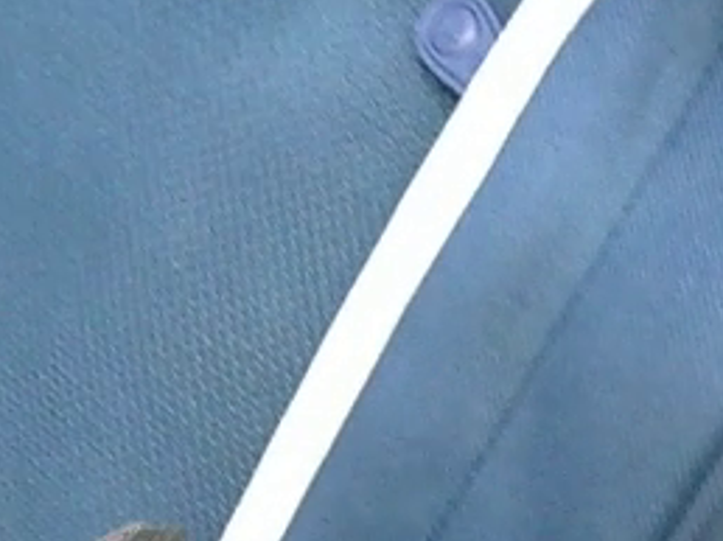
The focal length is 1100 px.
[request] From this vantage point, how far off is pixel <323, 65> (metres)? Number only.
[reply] 0.190
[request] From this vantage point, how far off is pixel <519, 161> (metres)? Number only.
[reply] 0.172
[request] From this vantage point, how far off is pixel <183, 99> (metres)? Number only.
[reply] 0.196
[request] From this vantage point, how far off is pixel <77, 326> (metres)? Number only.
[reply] 0.193
